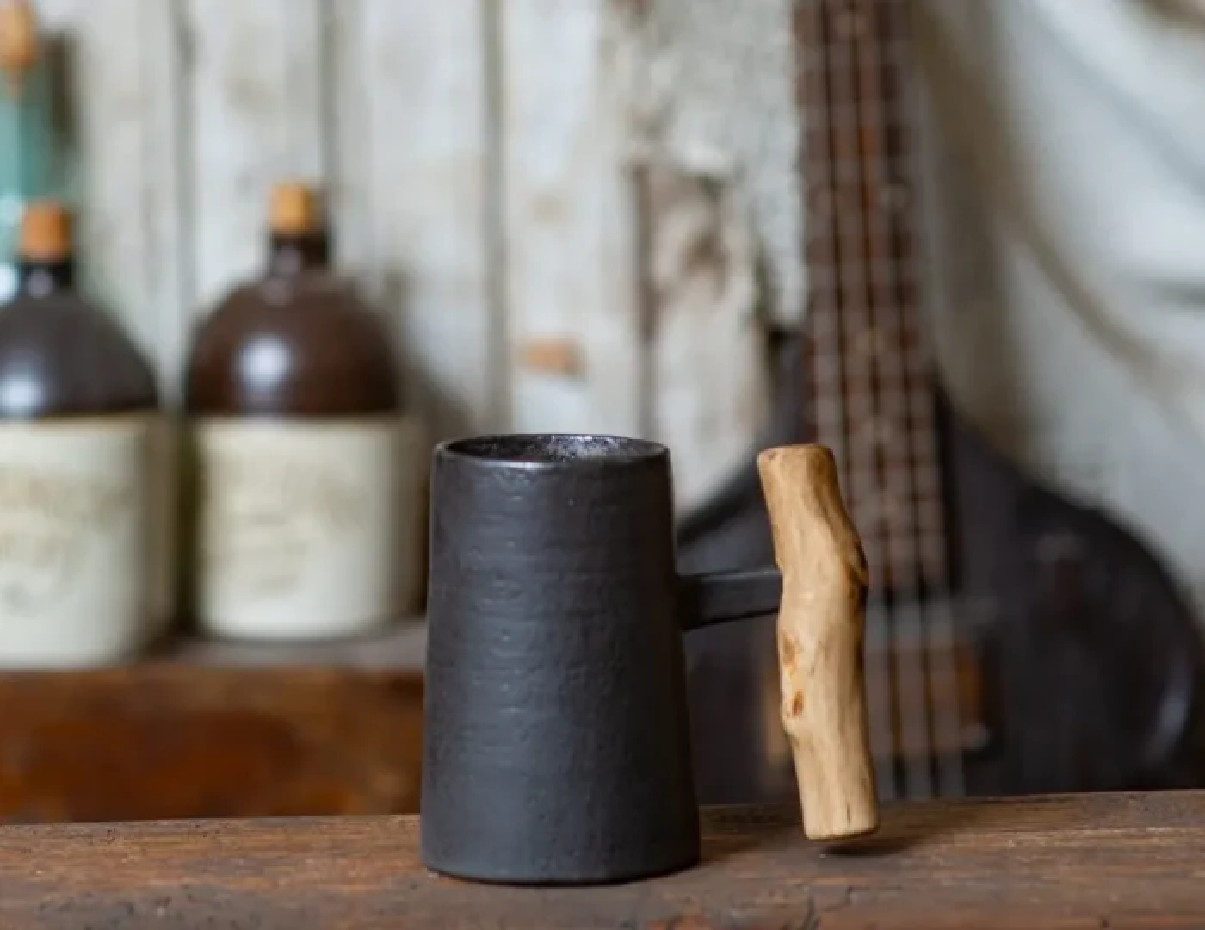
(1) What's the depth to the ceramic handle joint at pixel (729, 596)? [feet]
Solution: 3.4 feet
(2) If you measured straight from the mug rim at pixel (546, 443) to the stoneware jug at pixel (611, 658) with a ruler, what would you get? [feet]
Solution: 0.3 feet
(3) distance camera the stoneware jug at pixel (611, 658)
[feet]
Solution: 3.3 feet
